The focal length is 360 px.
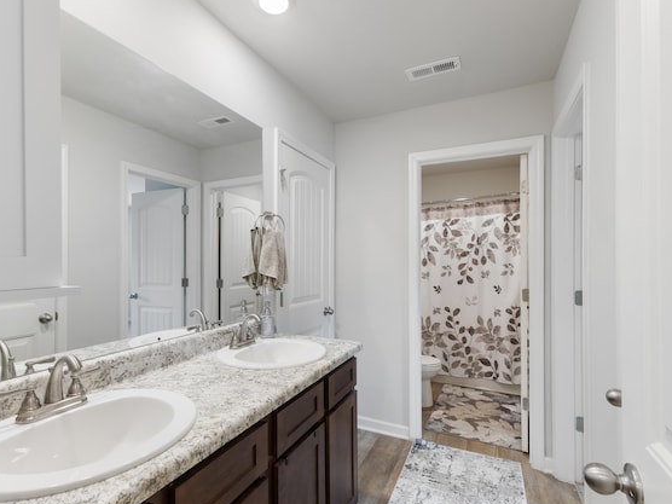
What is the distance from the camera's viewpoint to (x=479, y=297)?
3.58m

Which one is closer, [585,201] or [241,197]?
[585,201]

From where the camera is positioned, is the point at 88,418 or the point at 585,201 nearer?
the point at 88,418

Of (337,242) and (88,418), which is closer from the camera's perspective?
(88,418)

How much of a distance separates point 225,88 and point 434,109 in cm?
150

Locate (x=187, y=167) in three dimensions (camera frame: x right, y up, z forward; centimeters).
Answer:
(-65, 37, 155)

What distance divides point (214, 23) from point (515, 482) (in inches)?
112

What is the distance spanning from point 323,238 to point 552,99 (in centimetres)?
167

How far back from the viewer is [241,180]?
1.84 meters

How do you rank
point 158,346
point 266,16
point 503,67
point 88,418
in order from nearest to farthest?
point 88,418 → point 158,346 → point 266,16 → point 503,67

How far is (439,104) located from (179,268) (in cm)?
204

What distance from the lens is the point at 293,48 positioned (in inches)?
75.3

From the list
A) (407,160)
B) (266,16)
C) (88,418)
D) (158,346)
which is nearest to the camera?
(88,418)

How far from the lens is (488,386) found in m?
3.53

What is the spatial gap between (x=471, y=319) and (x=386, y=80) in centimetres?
241

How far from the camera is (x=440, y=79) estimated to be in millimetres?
2237

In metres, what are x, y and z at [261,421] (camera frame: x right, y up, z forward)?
(-0.23, -0.51, 1.08)

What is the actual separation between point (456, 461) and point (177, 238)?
2.09 metres

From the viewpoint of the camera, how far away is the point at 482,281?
141 inches

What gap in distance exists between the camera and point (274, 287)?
6.31 ft

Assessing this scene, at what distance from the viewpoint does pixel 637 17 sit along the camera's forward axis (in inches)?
24.1

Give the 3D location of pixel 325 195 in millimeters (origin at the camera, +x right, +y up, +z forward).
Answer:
(-81, 419, 2674)

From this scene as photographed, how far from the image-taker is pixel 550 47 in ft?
6.38
